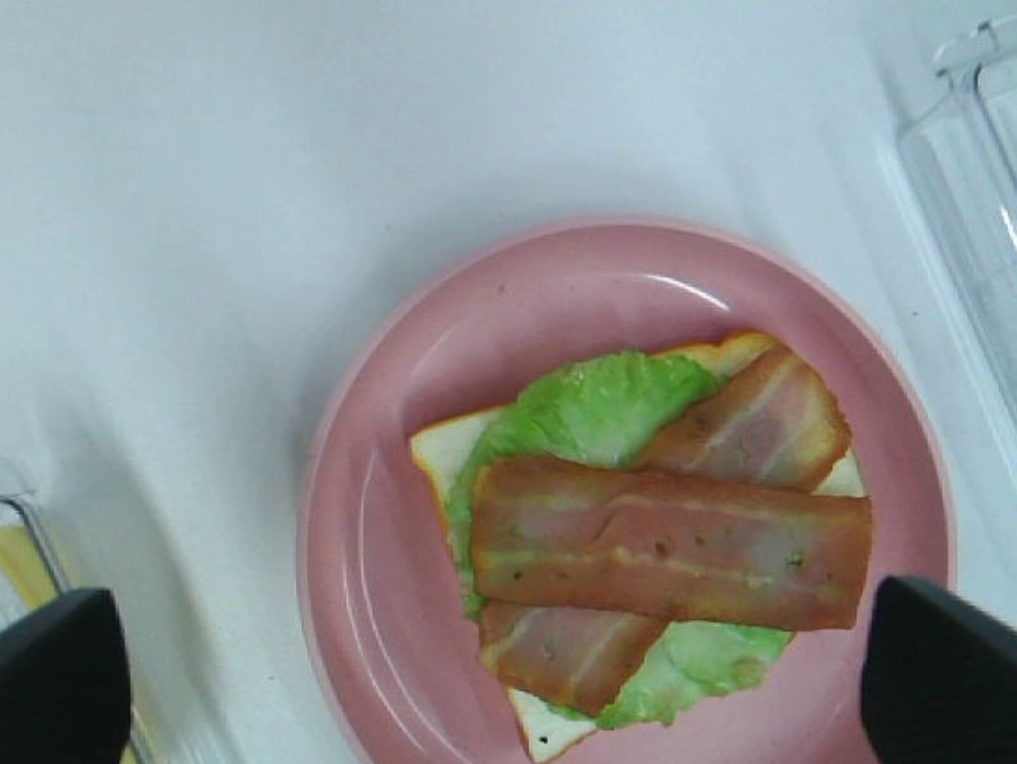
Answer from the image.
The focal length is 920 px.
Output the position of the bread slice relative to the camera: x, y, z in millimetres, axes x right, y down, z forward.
(-16, 12, 285)

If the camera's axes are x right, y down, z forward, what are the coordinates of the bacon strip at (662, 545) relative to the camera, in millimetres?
(51, 42, 281)

